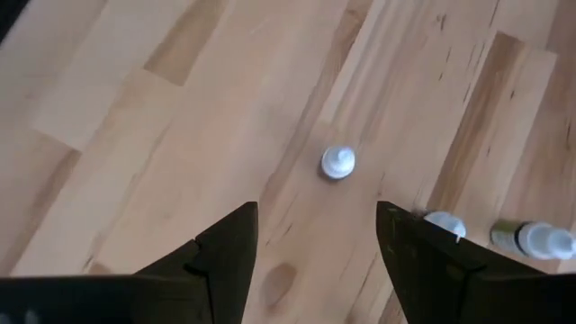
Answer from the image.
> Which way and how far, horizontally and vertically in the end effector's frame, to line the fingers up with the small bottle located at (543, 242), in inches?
right by 4.7 inches, down by 1.4 inches
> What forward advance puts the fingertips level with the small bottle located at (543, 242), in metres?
0.031 metres
